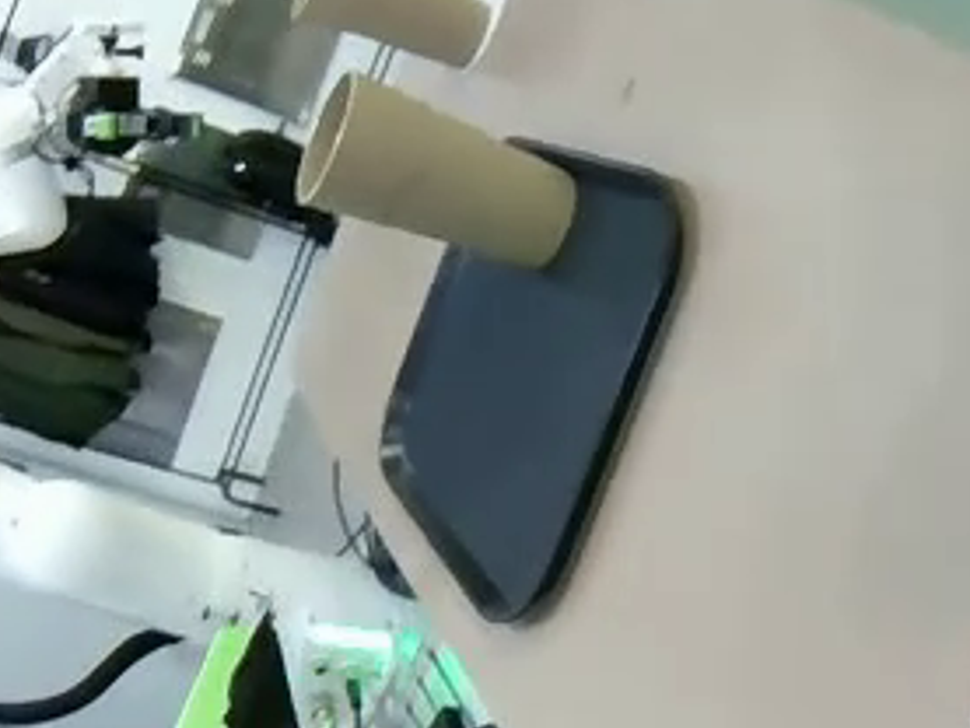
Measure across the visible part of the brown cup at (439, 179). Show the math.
True size ≈ 6.9 cm
Opposite edges: (425, 231), (457, 120)
Size in pixels = sqrt((457 - 425)^2 + (231 - 120)^2) = 116 px
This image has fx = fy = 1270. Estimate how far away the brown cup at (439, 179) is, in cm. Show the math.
Distance from the camera = focal length * true size / size in pixels = 1270 * 6.9 / 116 = 75.5 cm
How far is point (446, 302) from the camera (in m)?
0.940
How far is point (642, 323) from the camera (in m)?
0.637
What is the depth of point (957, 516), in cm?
42.3
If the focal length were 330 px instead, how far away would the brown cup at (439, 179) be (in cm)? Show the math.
Distance from the camera = focal length * true size / size in pixels = 330 * 6.9 / 116 = 19.6 cm
